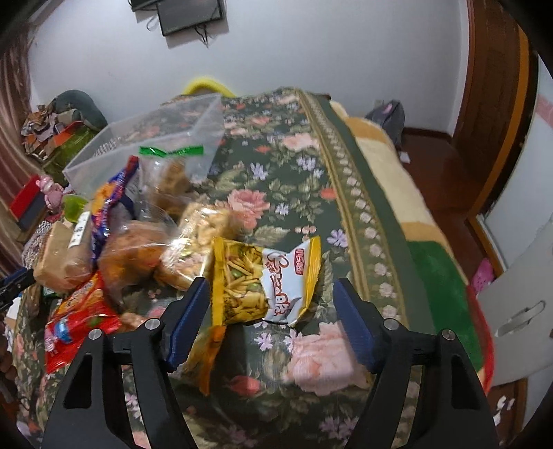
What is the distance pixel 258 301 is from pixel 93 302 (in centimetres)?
12.5

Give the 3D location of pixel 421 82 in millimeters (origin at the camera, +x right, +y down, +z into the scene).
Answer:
(1184, -1155, 1049)

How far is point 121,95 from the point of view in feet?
3.504

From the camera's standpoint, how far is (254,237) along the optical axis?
0.190 meters

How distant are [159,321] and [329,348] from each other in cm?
10.6

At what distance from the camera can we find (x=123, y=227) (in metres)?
0.146

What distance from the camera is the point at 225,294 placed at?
5.58 inches

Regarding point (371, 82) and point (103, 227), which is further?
point (371, 82)

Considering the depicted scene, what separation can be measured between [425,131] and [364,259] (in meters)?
2.018

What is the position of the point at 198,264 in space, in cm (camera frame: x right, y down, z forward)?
(-5.2, 2.6, 14.8)

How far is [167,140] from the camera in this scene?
202 mm

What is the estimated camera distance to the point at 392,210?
0.194 metres

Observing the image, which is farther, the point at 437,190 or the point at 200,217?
the point at 437,190

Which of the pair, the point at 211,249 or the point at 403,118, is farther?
the point at 403,118

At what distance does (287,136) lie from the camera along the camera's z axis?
0.312 m

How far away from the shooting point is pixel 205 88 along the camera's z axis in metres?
1.166

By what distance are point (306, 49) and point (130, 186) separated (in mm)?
1427
